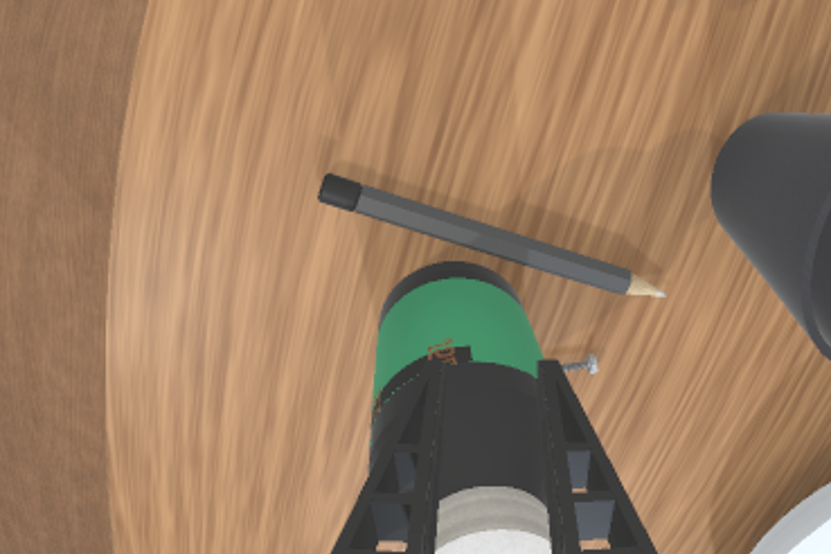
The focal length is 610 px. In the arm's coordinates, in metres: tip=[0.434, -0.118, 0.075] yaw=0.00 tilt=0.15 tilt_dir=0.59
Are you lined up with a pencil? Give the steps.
Pencil: pixel (480, 237)
Going straight down, the gripper lands at: (447, 188)
Gap right in the picture: about 0.009 m
Gap up in the picture: about -0.015 m
Picture right, in the arm's axes = (cos(yaw), sin(yaw)) = (cos(0.00), sin(0.00)) = (1.000, 0.000)
Picture up, in the arm's axes = (-sin(yaw), cos(yaw)) = (0.000, 1.000)
Move = gap right * picture right + gap up * picture up = 0.009 * (1.000, 0.000) + (-0.015) * (0.000, 1.000) = (0.009, -0.015) m
Target = tip + move = (0.434, -0.118) + (0.009, -0.015) = (0.443, -0.133) m
Length of the move = sqrt(0.009^2 + (-0.015)^2) = 0.017 m
Lined up (within 0.02 m)? 0.017 < 0.02, so yes
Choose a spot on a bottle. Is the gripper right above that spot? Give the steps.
Bottle: pixel (480, 438)
Going straight down, the gripper lands at: (447, 188)
Gap right in the picture: about 0.000 m
Gap up in the picture: about -0.033 m
Picture right, in the arm's axes = (cos(yaw), sin(yaw)) = (cos(0.00), sin(0.00)) = (1.000, 0.000)
Picture up, in the arm's axes = (-sin(yaw), cos(yaw)) = (0.000, 1.000)
Move = gap right * picture right + gap up * picture up = 0.000 * (1.000, 0.000) + (-0.033) * (0.000, 1.000) = (0.000, -0.033) m
Target = tip + move = (0.434, -0.118) + (0.000, -0.033) = (0.434, -0.151) m
Length of the move = sqrt(0.000^2 + (-0.033)^2) = 0.033 m
Lined up (within 0.02 m)? 0.033 >= 0.02, so no
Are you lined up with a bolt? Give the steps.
Bolt: pixel (582, 365)
Going straight down, the gripper lands at: (447, 188)
Gap right in the picture: about 0.047 m
Gap up in the picture: about -0.070 m
Picture right, in the arm's axes = (cos(yaw), sin(yaw)) = (cos(0.00), sin(0.00)) = (1.000, 0.000)
Picture up, in the arm's axes = (-sin(yaw), cos(yaw)) = (0.000, 1.000)
Move = gap right * picture right + gap up * picture up = 0.047 * (1.000, 0.000) + (-0.070) * (0.000, 1.000) = (0.047, -0.070) m
Target = tip + move = (0.434, -0.118) + (0.047, -0.070) = (0.481, -0.188) m
Length of the move = sqrt(0.047^2 + (-0.070)^2) = 0.084 m
Lined up (within 0.02 m)? 0.084 >= 0.02, so no
